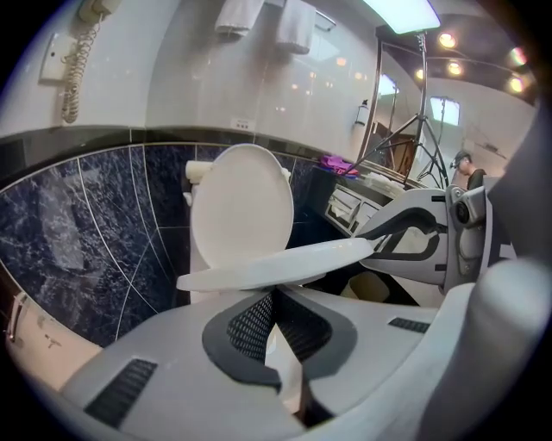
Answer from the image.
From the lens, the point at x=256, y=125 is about 48.4 centimetres away.
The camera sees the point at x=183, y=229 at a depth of 60.6 centimetres.
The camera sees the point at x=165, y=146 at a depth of 39.5 centimetres.
